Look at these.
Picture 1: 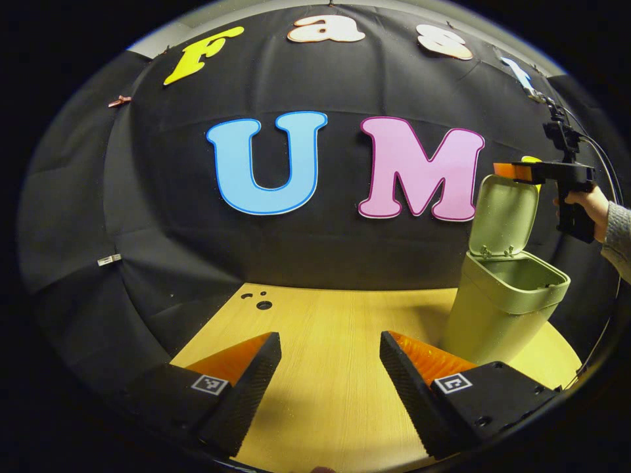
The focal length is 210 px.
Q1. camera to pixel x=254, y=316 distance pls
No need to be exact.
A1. 589 millimetres

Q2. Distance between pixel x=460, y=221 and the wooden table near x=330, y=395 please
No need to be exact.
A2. 592 millimetres

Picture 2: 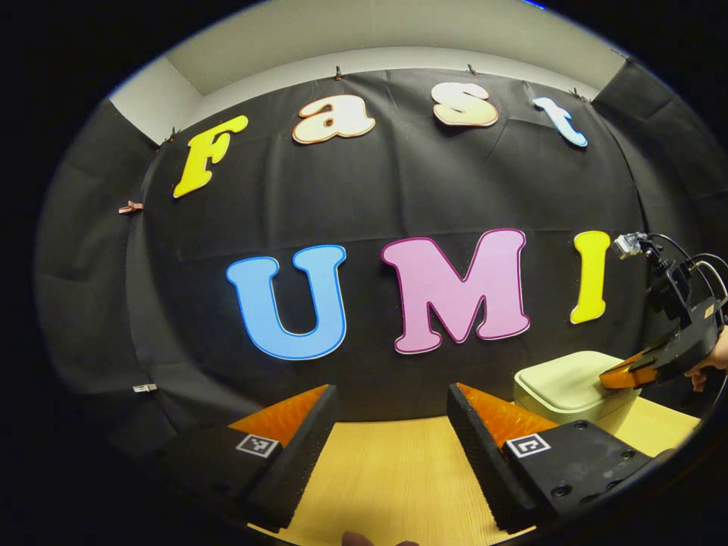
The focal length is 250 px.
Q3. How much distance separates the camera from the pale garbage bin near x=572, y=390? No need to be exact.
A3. 217 millimetres

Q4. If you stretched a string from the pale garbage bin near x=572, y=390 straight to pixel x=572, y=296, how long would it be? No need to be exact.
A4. 360 millimetres

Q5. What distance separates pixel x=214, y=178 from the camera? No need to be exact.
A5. 606 millimetres

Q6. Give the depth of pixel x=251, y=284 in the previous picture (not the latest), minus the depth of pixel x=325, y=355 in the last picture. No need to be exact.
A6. 203 millimetres

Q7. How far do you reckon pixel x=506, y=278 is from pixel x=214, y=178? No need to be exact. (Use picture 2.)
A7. 888 millimetres

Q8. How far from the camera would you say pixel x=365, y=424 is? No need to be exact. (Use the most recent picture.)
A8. 646 millimetres

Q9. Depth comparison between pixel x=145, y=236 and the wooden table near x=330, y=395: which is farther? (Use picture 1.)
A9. Pixel x=145, y=236

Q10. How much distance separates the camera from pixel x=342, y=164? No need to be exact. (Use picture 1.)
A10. 485 millimetres

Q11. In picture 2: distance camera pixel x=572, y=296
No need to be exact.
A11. 457 millimetres

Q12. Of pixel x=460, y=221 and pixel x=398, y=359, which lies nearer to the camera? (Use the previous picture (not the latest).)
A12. Pixel x=398, y=359

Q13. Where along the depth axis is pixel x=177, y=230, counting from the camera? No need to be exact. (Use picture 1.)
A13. 633 millimetres

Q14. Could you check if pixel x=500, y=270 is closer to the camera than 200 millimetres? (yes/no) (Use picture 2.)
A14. No

